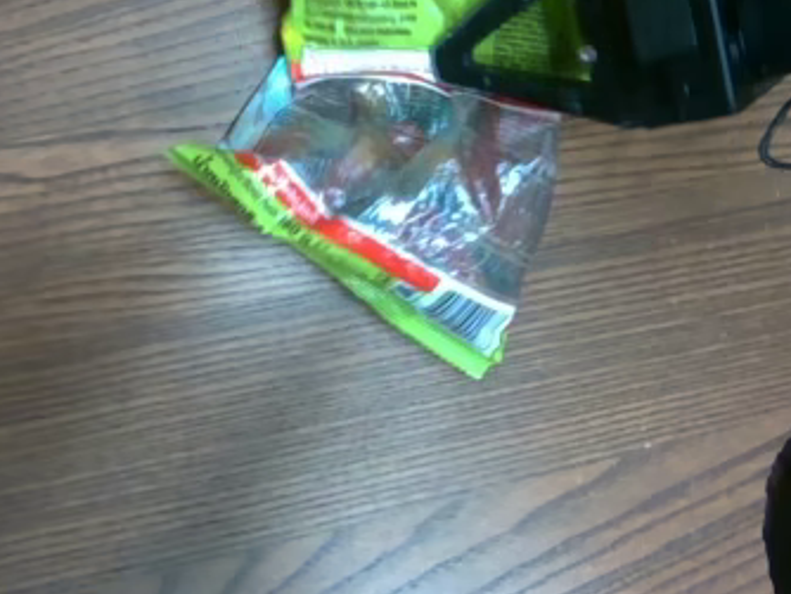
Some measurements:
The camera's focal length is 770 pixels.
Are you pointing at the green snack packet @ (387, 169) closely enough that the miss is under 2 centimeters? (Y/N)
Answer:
N
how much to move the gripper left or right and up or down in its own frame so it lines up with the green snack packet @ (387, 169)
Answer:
1.3 centimeters right / 3.6 centimeters down
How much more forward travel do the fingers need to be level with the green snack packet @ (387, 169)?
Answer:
18.2 centimeters
